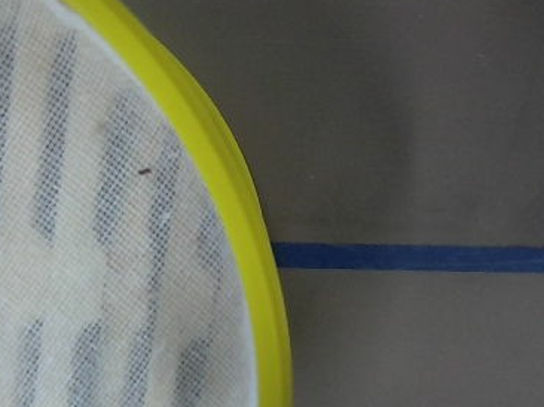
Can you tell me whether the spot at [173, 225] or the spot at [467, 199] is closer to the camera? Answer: the spot at [173, 225]
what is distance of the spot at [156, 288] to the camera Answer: 18 centimeters
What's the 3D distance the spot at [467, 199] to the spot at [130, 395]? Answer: 15 centimeters
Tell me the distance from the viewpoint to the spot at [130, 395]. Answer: 18 centimeters
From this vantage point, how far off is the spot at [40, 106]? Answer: 17 centimeters
